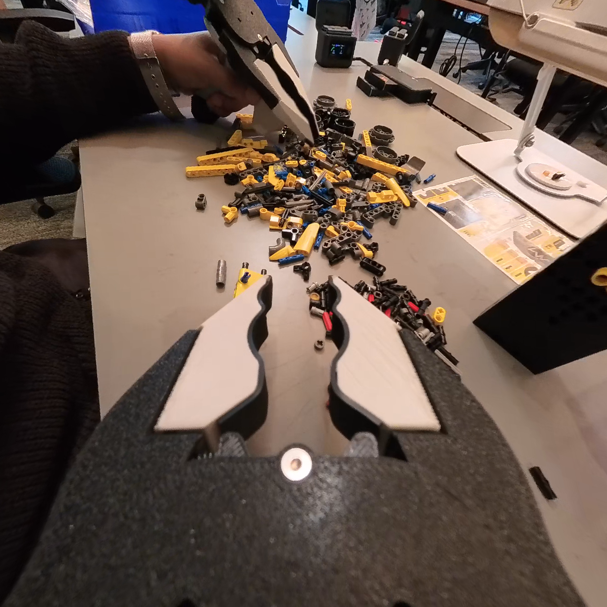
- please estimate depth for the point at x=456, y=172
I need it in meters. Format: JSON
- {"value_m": 0.361}
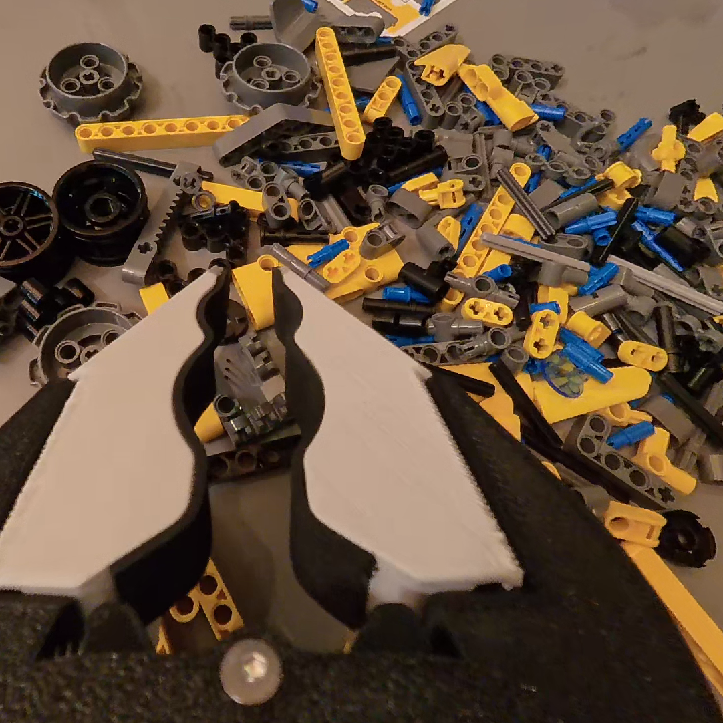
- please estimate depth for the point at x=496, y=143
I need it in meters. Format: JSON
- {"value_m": 0.223}
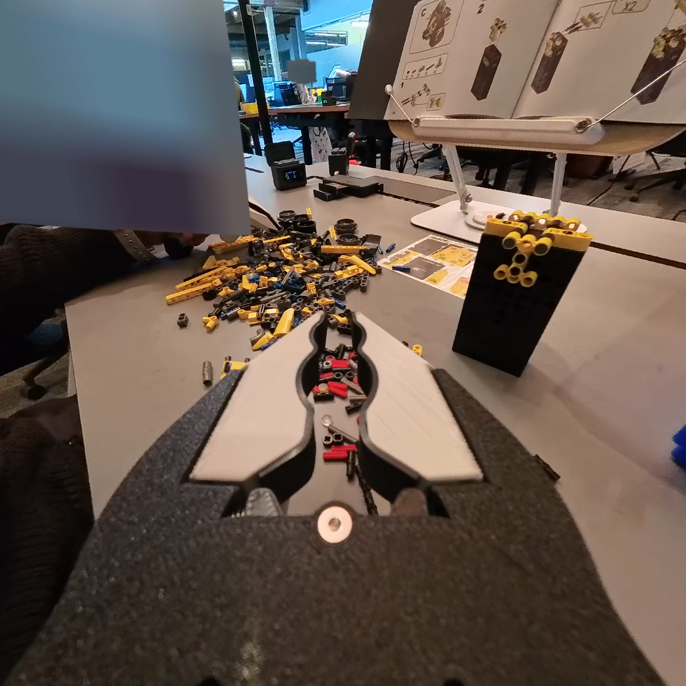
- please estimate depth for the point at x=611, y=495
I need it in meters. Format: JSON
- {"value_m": 0.162}
